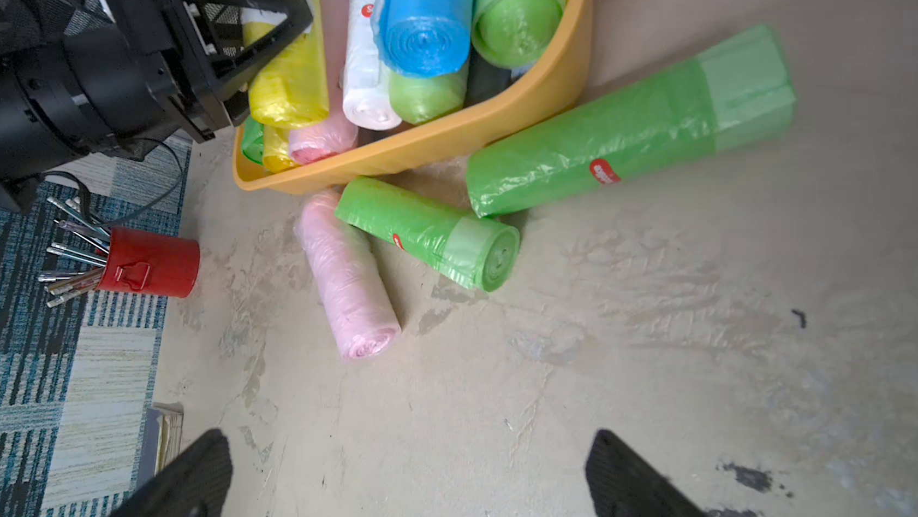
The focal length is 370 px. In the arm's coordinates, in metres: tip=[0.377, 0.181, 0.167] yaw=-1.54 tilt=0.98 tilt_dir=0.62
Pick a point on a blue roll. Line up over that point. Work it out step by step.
Blue roll: pixel (427, 12)
Going straight down, the gripper lands at: (584, 413)
Offset right in the image ~ -0.012 m
Offset up in the image ~ 0.169 m
Image right, in the arm's axes = (cos(yaw), sin(yaw)) = (cos(-1.54), sin(-1.54)) = (0.031, -1.000)
Image up, in the arm's axes = (-sin(yaw), cos(yaw)) = (1.000, 0.031)
Move = offset right * image right + offset up * image up = -0.012 * (0.031, -1.000) + 0.169 * (1.000, 0.031) = (0.169, 0.017) m
Goal = tip + move = (0.377, 0.181) + (0.169, 0.017) = (0.546, 0.198) m
Distance to move = sqrt(0.169**2 + 0.017**2) = 0.170 m
Already lined up (within 0.02 m)? 0.170 >= 0.02, so no
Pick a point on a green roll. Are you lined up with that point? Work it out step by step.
Green roll: pixel (466, 247)
Going straight down, the gripper lands at: (584, 413)
Offset right in the image ~ -0.045 m
Offset up in the image ~ 0.089 m
Image right, in the arm's axes = (cos(yaw), sin(yaw)) = (cos(-1.54), sin(-1.54)) = (0.031, -1.000)
Image up, in the arm's axes = (-sin(yaw), cos(yaw)) = (1.000, 0.031)
Move = offset right * image right + offset up * image up = -0.045 * (0.031, -1.000) + 0.089 * (1.000, 0.031) = (0.088, 0.048) m
Goal = tip + move = (0.377, 0.181) + (0.088, 0.048) = (0.465, 0.229) m
Distance to move = sqrt(0.088**2 + 0.048**2) = 0.100 m
Lined up (within 0.02 m)? 0.100 >= 0.02, so no
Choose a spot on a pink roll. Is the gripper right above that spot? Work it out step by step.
Pink roll: pixel (357, 306)
Going straight down, the gripper lands at: (584, 413)
Offset right in the image ~ -0.144 m
Offset up in the image ~ 0.064 m
Image right, in the arm's axes = (cos(yaw), sin(yaw)) = (cos(-1.54), sin(-1.54)) = (0.031, -1.000)
Image up, in the arm's axes = (-sin(yaw), cos(yaw)) = (1.000, 0.031)
Move = offset right * image right + offset up * image up = -0.144 * (0.031, -1.000) + 0.064 * (1.000, 0.031) = (0.060, 0.146) m
Goal = tip + move = (0.377, 0.181) + (0.060, 0.146) = (0.437, 0.327) m
Distance to move = sqrt(0.060**2 + 0.146**2) = 0.158 m
Lined up (within 0.02 m)? 0.158 >= 0.02, so no
